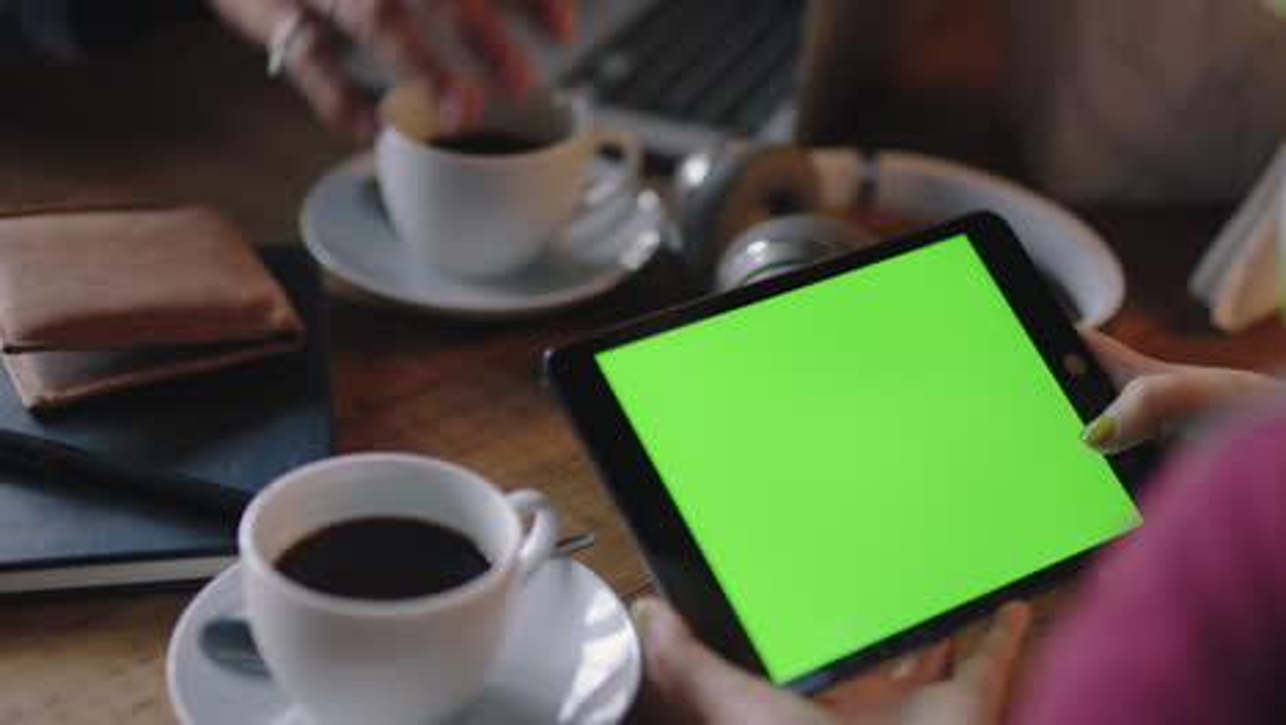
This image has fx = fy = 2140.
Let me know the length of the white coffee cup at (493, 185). ~10.9 cm.
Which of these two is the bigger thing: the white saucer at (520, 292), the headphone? The headphone.
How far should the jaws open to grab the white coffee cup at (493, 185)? ~7.3 cm.
